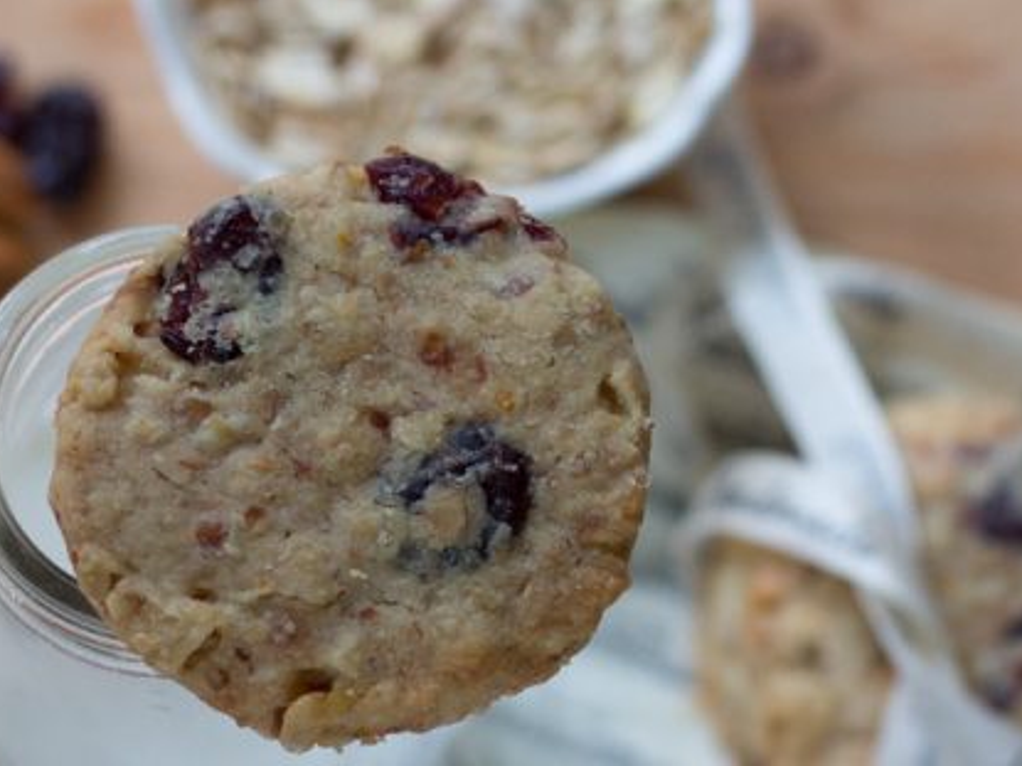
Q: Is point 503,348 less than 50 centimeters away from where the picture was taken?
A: yep
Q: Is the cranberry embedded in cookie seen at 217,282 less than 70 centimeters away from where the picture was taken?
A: yep
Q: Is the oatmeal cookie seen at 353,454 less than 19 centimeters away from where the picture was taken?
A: nope
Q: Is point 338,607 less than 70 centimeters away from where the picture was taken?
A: yep
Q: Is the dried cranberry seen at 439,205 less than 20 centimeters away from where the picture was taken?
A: nope
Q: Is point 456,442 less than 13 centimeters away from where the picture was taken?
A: nope
